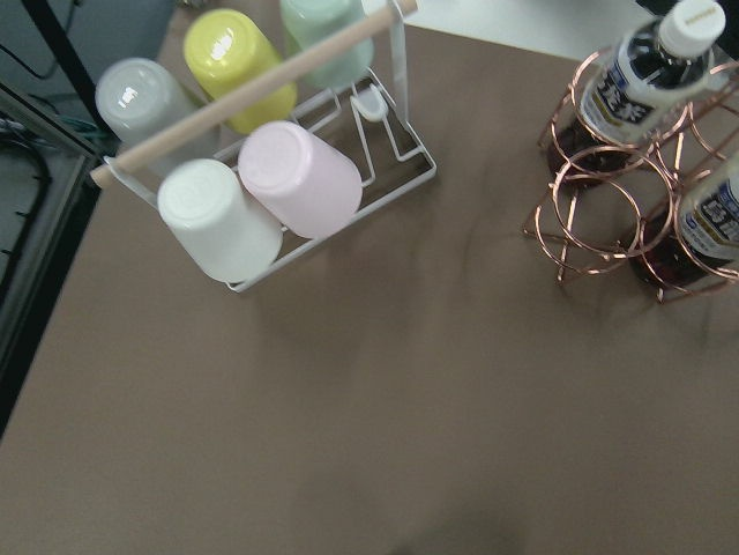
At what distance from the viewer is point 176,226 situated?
14.13 inches

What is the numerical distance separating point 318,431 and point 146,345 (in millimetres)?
207

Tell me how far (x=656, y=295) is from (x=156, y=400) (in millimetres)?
500

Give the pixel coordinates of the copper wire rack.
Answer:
(643, 251)

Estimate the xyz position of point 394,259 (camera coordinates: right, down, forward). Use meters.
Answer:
(0.025, -0.022, 0.548)

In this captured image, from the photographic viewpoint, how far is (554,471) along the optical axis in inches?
18.85

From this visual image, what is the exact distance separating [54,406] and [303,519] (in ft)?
0.949

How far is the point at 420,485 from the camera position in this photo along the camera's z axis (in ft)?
1.614

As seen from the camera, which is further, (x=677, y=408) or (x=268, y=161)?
(x=677, y=408)

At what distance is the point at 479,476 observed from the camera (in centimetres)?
48.6

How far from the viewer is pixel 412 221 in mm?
555

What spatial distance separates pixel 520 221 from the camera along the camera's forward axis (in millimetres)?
540

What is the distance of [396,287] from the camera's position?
54.1 cm

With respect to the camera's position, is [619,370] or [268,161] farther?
[619,370]

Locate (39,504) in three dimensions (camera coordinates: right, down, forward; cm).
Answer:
(-33.2, 22.5, 53.7)

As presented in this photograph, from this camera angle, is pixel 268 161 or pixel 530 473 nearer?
pixel 268 161

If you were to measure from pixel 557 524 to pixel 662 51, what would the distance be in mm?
386

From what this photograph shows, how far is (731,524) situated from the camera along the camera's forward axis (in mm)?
449
